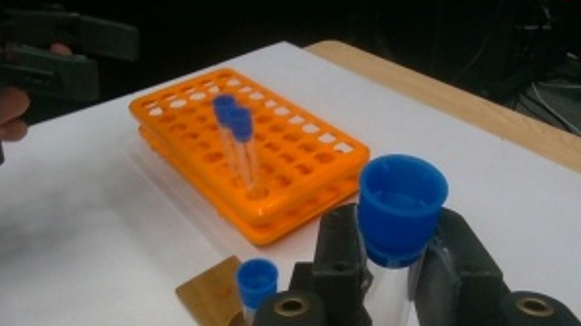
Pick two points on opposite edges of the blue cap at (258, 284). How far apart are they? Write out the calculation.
Actual size ~ 1.5 cm
Endpoints: (236, 284), (275, 284)
Size in the image = 275 - 236 = 39 px
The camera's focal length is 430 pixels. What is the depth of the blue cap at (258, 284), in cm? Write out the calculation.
Depth = focal length * actual size / size in the image = 430 * 1.5 / 39 = 16.5 cm
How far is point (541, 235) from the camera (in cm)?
35.0
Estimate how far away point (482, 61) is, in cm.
158.0
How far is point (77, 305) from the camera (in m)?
0.309
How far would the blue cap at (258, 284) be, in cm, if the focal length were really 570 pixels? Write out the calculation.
Depth = focal length * actual size / size in the image = 570 * 1.5 / 39 = 21.9 cm
